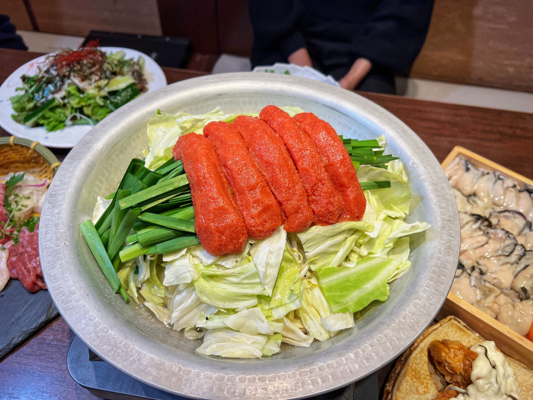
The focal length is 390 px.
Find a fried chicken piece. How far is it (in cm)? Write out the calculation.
Position in the image: (453, 361)
Opposite edges: (438, 340), (469, 384)
Span in pixels = sqrt((469 - 438)^2 + (384 - 340)^2) = 54 px
True span ≈ 4.0 cm
Distance from the camera = focal length * true span / span in pixels = 390 * 4.0 / 54 = 28.9 cm
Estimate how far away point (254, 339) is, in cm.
27.4
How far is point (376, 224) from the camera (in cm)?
30.9
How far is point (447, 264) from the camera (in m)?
0.278
